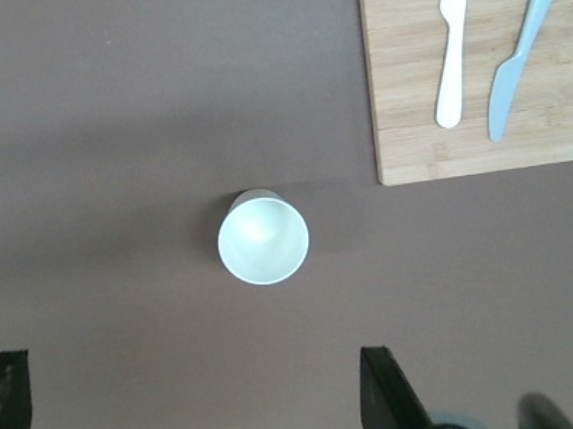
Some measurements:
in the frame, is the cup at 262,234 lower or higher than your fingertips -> Higher
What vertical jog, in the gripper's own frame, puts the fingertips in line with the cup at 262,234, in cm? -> 5.8 centimetres down
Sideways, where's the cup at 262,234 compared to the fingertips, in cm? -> 4.3 centimetres right
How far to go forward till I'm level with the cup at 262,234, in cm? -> Approx. 35.9 centimetres
